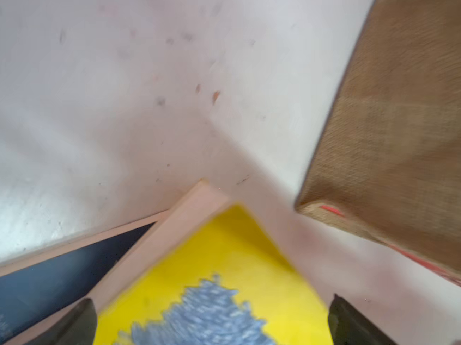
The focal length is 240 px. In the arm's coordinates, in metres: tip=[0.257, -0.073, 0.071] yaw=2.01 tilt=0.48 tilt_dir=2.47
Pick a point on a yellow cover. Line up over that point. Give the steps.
Yellow cover: pixel (182, 303)
Spot straight below the gripper: (196, 287)
Error right in the picture ≈ -0.006 m
Error up in the picture ≈ -0.008 m
Picture right, in the arm's axes = (cos(yaw), sin(yaw)) = (cos(2.01), sin(2.01)) = (-0.425, 0.905)
Picture up, in the arm's axes = (-sin(yaw), cos(yaw)) = (-0.905, -0.425)
Move = error right × picture right + error up × picture up = -0.006 × (-0.425, 0.905) + (-0.008) × (-0.905, -0.425) = (0.010, -0.002) m
New position = tip + move = (0.257, -0.073) + (0.010, -0.002) = (0.267, -0.075) m
Distance to move = √(0.010² + (-0.002)²) = 0.010 m
Lined up to begin with (within 0.02 m)? 0.010 < 0.02, so yes
